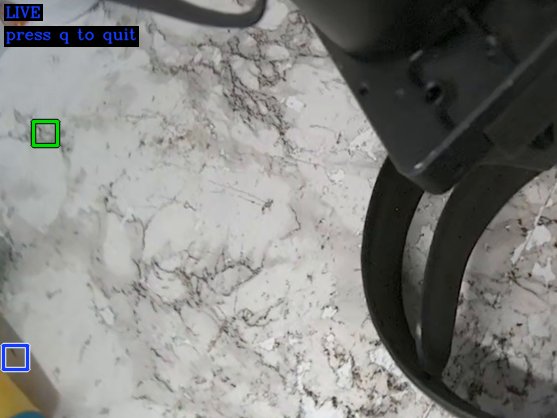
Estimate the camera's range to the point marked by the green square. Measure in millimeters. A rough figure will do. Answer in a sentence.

The depth of the point marked by the green square is 453 mm.

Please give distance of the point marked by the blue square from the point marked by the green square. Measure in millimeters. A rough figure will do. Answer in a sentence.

The vector from the point marked by the blue square to the point marked by the green square has a length of 165 mm.

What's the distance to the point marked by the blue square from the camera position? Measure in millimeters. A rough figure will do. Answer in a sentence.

The z-distance from the camera to the point marked by the blue square is 357 mm.

